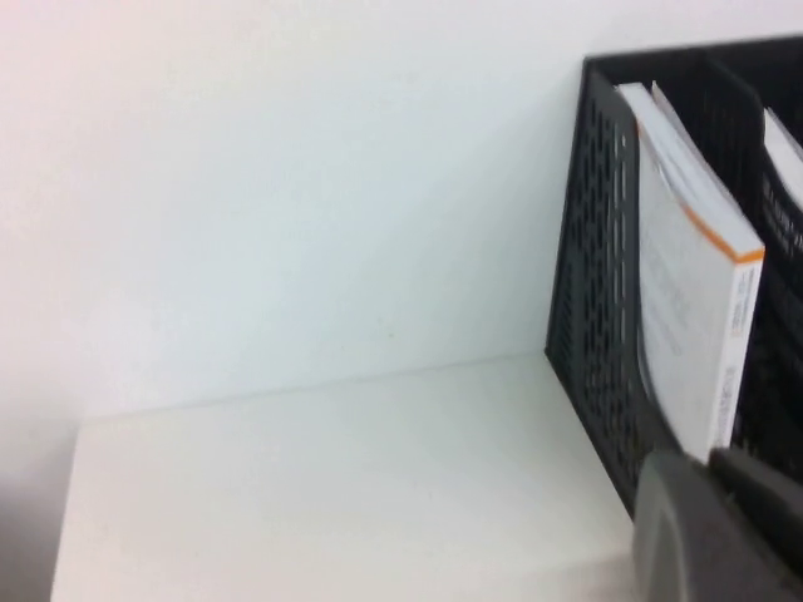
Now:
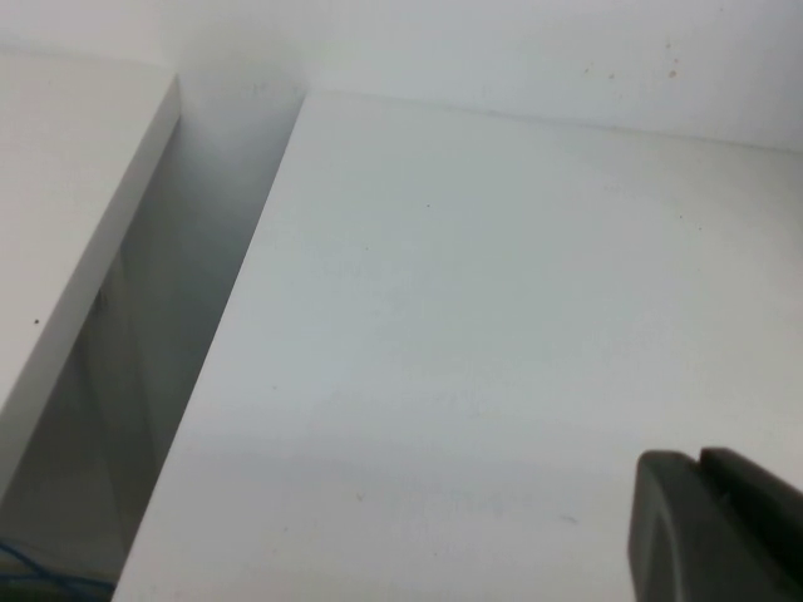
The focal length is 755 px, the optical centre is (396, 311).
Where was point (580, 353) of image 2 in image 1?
out of view
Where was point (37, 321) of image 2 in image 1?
out of view
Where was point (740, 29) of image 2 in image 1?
[422, 299]
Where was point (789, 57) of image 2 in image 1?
[470, 305]
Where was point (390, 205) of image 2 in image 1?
[148, 572]
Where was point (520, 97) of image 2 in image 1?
[259, 388]
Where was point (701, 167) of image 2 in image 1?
[421, 415]
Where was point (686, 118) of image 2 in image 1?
[405, 363]
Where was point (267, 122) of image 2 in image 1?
[39, 465]
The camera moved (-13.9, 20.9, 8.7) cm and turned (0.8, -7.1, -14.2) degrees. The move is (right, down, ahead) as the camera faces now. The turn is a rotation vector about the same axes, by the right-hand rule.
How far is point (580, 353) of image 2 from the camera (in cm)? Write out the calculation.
Same point in image 1: out of view, so can't triangulate
Depth ≈ 36.5 cm
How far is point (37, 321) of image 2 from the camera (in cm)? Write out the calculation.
Same point in image 1: out of view, so can't triangulate
Depth ≈ 33.7 cm
